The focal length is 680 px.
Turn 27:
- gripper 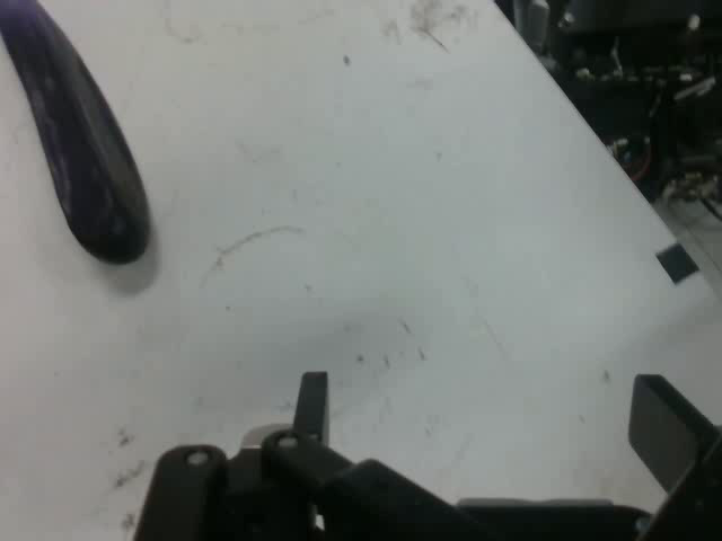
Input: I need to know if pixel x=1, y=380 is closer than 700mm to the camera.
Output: Yes
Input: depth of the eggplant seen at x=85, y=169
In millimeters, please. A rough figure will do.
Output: 354mm
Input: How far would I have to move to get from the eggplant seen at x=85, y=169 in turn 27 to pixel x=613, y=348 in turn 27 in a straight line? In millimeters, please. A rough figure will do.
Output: 290mm
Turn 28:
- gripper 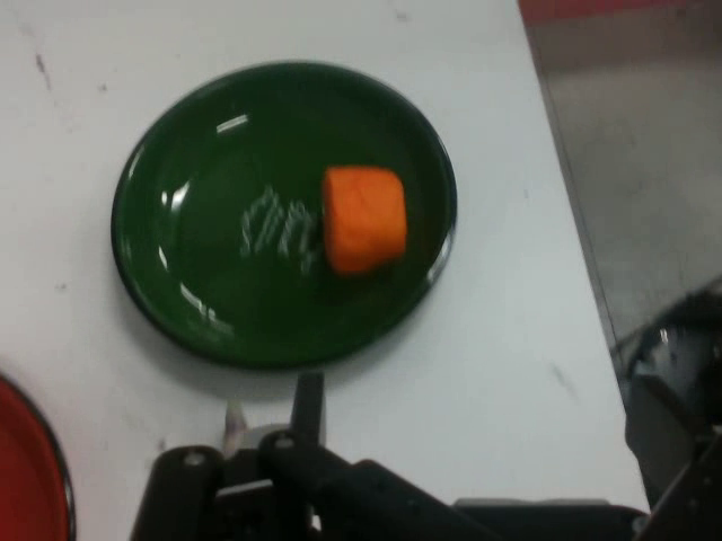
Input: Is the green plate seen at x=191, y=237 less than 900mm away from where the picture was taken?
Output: Yes
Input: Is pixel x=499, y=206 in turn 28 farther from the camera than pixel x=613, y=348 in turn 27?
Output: Yes
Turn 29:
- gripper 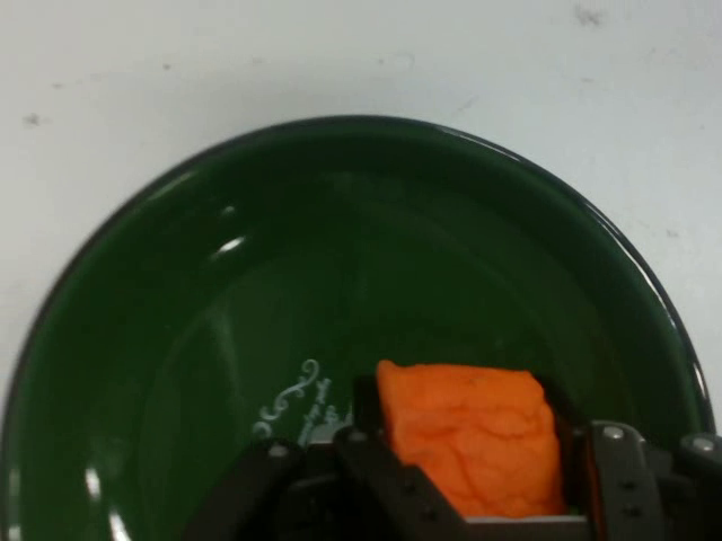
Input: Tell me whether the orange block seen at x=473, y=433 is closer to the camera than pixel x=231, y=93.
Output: Yes
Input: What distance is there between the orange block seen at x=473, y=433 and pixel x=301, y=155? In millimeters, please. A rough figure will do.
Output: 126mm
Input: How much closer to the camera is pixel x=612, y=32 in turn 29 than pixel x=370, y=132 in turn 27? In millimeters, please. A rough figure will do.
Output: 119mm
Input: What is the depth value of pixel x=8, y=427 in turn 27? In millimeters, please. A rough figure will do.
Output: 384mm
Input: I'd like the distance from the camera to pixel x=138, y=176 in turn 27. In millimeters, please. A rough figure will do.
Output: 385mm
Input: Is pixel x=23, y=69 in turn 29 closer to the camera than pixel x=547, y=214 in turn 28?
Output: Yes
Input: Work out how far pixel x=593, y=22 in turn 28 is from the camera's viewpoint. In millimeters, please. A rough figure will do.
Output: 1208mm
